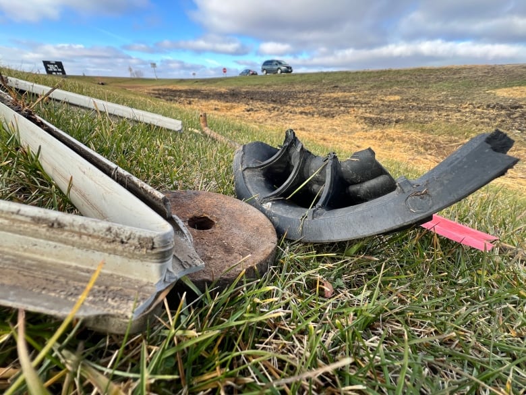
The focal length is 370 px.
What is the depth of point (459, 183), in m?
0.391
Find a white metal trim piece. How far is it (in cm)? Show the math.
Location: (98, 104)
Edge pixels: (7, 78), (182, 127)
Span in pixels = sqrt((182 - 7)^2 + (127 - 78)^2) = 182 px
True span: about 44.0 cm
Distance = focal length * true span / span in pixels = 370 * 44.0 / 182 = 89.5 cm
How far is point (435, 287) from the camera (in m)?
0.468
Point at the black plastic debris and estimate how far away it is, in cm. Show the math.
Location: (357, 188)
Edge pixels: (238, 196), (513, 165)
Span in pixels = sqrt((513 - 238)^2 + (196 - 165)^2) = 277 px
True span: about 36.8 cm
Distance = focal length * true span / span in pixels = 370 * 36.8 / 277 = 49.2 cm
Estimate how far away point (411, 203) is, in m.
0.414
